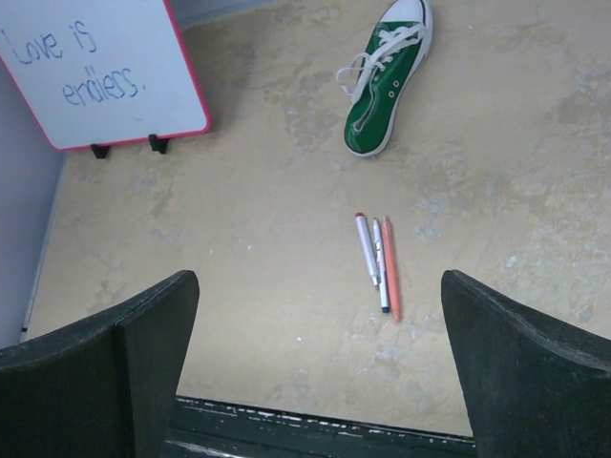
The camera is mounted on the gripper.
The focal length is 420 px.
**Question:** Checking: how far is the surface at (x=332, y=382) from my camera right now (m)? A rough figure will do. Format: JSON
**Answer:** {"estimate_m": 0.54}

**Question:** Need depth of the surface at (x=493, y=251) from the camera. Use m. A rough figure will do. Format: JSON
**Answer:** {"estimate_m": 0.50}

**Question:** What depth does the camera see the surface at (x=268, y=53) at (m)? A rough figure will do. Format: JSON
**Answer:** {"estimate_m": 0.74}

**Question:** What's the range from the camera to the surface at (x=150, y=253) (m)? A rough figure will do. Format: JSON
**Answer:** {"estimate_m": 0.73}

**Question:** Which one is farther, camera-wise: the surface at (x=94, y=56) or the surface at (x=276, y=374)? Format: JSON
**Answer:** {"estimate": "surface at (x=94, y=56)"}

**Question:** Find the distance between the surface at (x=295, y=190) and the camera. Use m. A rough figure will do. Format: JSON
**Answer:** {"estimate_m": 0.64}

